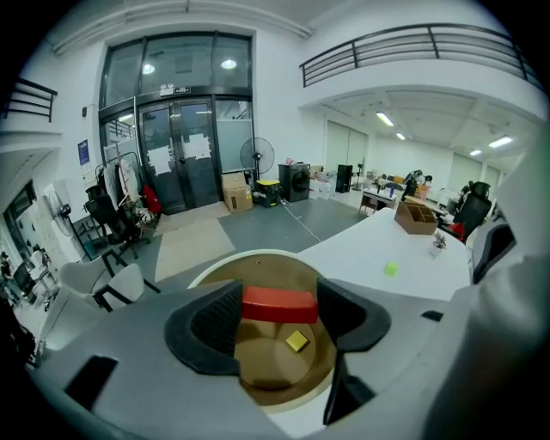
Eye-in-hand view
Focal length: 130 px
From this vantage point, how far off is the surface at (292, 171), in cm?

Around 270.8cm.

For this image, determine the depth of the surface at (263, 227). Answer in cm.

Looks like 203.9cm.

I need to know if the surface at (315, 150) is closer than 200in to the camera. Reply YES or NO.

YES

